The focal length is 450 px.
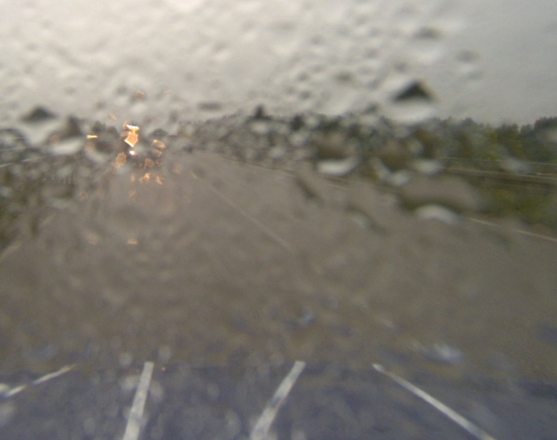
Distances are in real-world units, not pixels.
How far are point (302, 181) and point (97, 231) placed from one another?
9.57 m

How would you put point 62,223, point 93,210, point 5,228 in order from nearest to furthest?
point 5,228
point 62,223
point 93,210

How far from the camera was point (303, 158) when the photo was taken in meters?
19.3

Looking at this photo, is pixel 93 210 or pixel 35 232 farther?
pixel 93 210

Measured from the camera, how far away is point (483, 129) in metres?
17.7

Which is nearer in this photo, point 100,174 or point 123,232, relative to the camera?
point 123,232

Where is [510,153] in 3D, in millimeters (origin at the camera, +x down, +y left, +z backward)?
(-2428, -7479, -17801)

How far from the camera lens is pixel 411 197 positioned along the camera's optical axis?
1207 centimetres

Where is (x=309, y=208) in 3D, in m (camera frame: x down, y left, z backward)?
(-0.27, -0.57, -10.49)

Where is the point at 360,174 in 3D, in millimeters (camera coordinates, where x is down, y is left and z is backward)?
(-1490, -2411, -15381)

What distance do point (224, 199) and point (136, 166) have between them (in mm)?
12466

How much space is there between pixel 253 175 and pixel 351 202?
24.3ft

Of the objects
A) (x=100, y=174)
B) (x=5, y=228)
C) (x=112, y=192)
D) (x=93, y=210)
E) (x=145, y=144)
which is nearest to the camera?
(x=5, y=228)

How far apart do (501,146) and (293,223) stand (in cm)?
1210

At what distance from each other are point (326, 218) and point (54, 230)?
205 inches

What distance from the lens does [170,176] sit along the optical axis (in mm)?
17653

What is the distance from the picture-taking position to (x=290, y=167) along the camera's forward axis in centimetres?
2144

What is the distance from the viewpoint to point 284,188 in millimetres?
13852

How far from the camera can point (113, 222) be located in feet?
27.2

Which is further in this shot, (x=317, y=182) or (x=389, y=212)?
(x=317, y=182)

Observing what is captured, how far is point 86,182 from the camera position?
14661 millimetres

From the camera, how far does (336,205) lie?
36.4ft

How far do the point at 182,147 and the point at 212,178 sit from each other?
19939 millimetres
